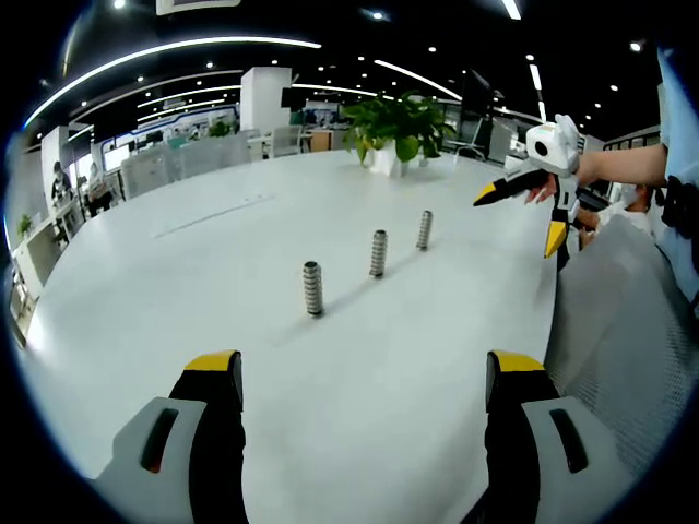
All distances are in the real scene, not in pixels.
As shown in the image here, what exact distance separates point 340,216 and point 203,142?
89.4 cm

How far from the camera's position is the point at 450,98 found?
15.961 feet

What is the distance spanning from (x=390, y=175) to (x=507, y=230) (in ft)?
1.431

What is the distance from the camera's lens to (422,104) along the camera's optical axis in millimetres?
580

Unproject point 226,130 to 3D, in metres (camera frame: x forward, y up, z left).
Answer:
(2.378, 1.647, 1.751)

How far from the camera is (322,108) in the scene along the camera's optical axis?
527.3cm

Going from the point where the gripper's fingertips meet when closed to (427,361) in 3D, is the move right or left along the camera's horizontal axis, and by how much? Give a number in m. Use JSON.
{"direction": "right", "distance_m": 0.054}

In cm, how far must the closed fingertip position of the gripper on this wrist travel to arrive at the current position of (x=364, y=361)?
6.3

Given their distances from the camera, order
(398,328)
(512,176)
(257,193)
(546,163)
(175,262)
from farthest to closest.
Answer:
(257,193)
(512,176)
(175,262)
(546,163)
(398,328)

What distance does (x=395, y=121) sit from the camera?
1.947 ft

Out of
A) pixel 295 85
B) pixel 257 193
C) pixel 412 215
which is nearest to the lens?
pixel 412 215

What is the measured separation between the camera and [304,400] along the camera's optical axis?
5.49 inches

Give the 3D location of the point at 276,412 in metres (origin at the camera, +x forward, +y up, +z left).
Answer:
(0.128, -0.111, 0.058)

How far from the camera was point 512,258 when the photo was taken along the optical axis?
12.64 inches

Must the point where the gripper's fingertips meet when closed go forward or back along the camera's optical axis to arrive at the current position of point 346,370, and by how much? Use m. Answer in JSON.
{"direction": "forward", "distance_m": 0.049}

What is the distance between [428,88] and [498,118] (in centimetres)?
201.4

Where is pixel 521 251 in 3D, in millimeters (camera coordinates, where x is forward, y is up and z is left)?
(342, 5, -293)

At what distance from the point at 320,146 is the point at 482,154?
3.468m

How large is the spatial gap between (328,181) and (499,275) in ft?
1.670

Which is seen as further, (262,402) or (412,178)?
(412,178)

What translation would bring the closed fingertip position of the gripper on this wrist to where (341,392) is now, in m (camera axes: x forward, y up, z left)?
(0.032, -0.043, 0.016)

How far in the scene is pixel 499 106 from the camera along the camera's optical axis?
4.169m

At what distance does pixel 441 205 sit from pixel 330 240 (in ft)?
0.987

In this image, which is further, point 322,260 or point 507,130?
point 507,130

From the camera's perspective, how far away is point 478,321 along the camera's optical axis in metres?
0.210

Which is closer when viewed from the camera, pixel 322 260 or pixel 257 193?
pixel 322 260

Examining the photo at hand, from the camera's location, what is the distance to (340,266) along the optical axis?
0.283 metres
